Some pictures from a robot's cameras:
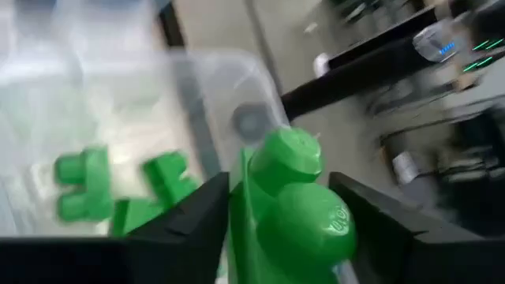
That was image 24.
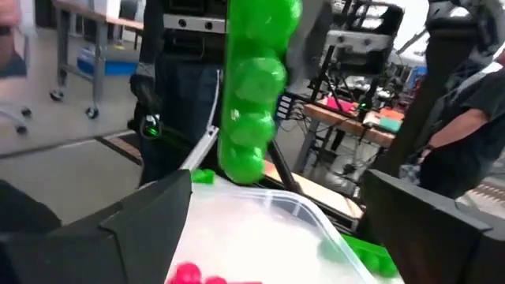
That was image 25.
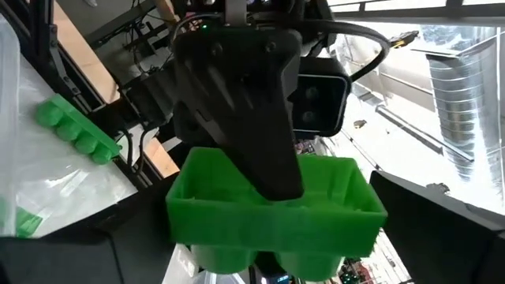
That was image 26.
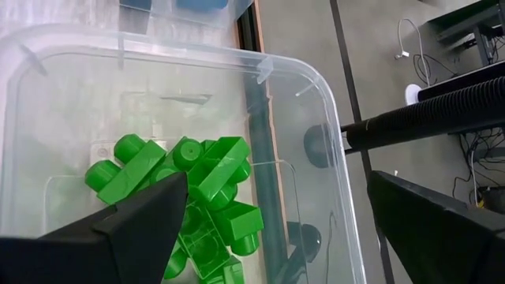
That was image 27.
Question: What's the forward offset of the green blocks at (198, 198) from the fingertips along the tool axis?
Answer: Around 77 millimetres forward.

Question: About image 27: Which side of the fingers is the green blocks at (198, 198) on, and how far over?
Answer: 50 millimetres to the left, more or less.

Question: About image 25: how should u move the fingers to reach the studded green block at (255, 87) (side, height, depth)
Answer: 8 millimetres to the left, 39 millimetres up and 22 millimetres forward from the fingertips.

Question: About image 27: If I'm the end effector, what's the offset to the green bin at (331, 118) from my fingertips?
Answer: You'd move 48 millimetres to the right, 8 millimetres up and 81 millimetres forward.

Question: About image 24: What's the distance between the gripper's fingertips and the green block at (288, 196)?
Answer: About 31 millimetres from the green block at (288, 196).

